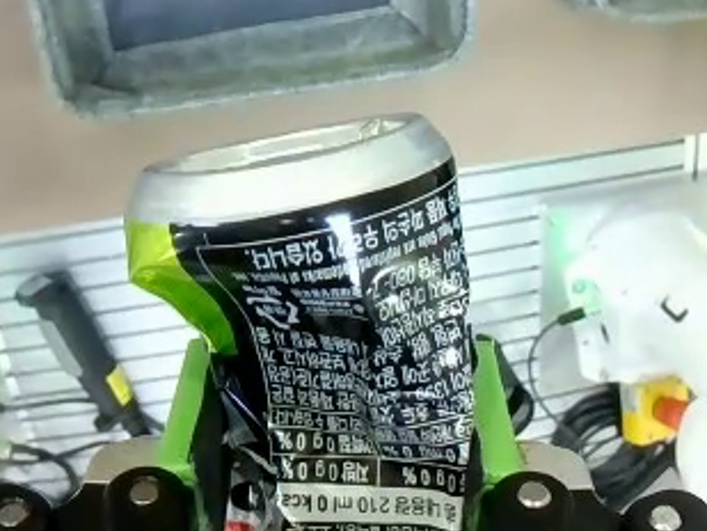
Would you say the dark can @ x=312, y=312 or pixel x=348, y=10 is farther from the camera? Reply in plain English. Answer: Of the dark can @ x=312, y=312 and pixel x=348, y=10, the camera is farther from pixel x=348, y=10.
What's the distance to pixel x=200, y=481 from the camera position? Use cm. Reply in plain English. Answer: The camera depth at pixel x=200, y=481 is 11.6 cm.
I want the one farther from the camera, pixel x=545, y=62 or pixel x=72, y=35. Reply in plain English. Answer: In this photo, of pixel x=545, y=62 and pixel x=72, y=35, the more distant one is pixel x=545, y=62.
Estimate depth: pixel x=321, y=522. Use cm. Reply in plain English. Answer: The depth of pixel x=321, y=522 is 12.3 cm.
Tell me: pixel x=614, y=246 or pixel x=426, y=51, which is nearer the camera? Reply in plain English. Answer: Between pixel x=614, y=246 and pixel x=426, y=51, the lens is nearest to pixel x=426, y=51.
